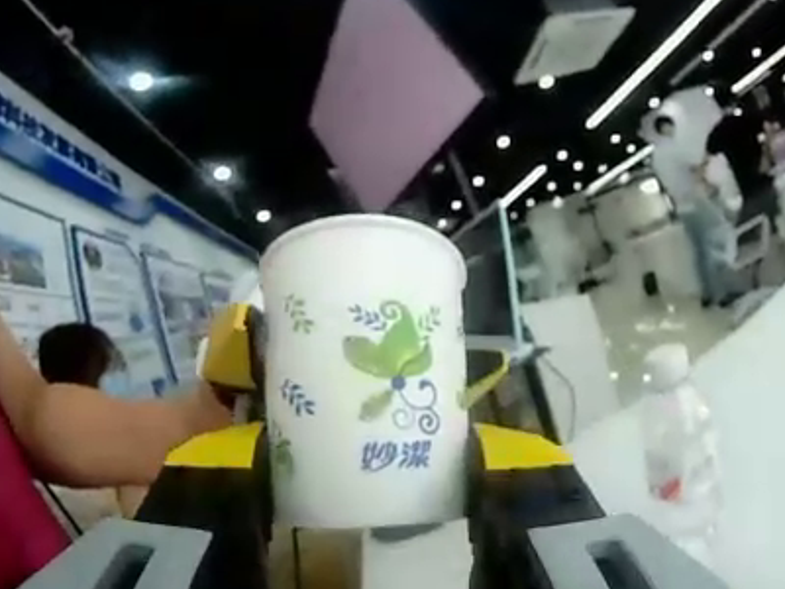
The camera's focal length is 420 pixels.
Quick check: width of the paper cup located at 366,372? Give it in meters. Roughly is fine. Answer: 0.05m.
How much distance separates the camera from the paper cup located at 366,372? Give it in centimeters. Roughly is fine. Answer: 10cm.
